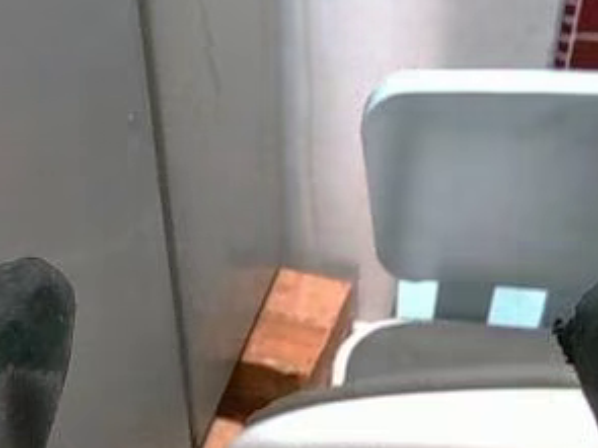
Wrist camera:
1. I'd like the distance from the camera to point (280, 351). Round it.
about 100 cm
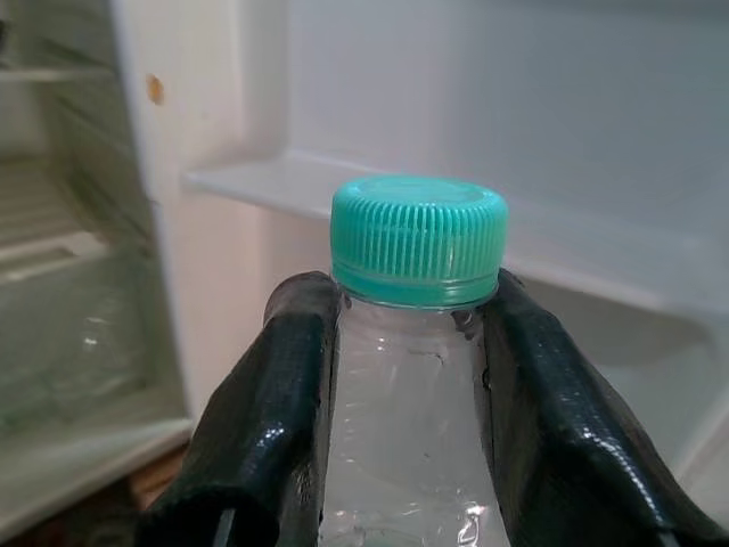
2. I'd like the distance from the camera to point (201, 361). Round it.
about 39 cm
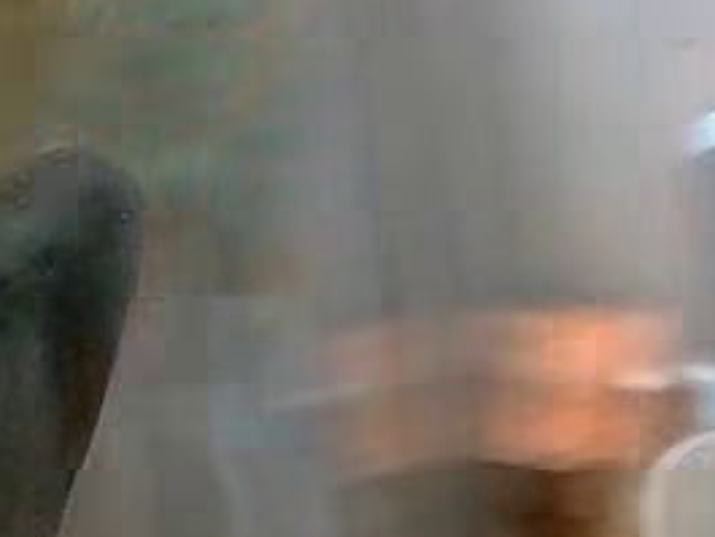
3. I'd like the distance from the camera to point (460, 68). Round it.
about 83 cm
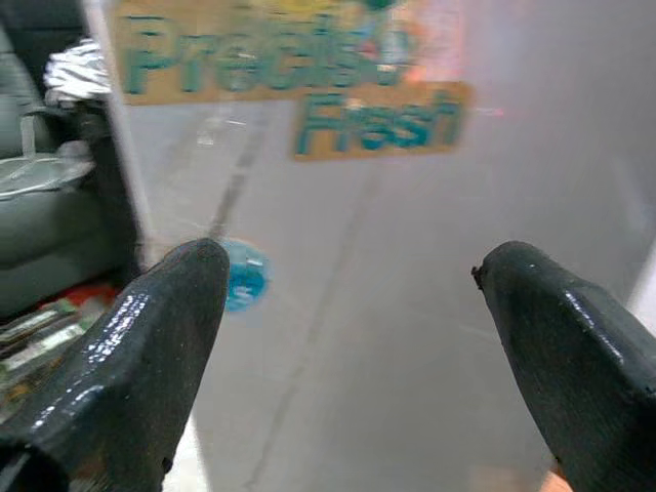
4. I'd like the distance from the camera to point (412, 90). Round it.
about 26 cm
